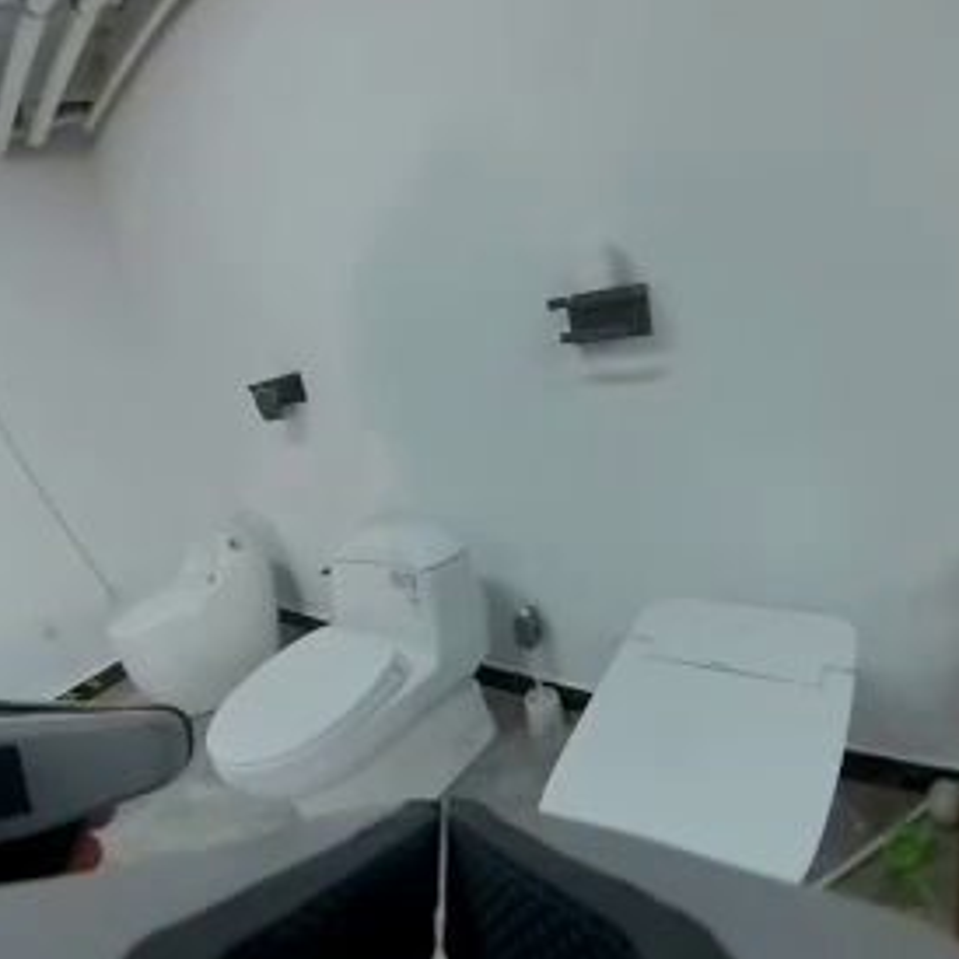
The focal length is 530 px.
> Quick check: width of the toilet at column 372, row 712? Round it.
About 66 cm.
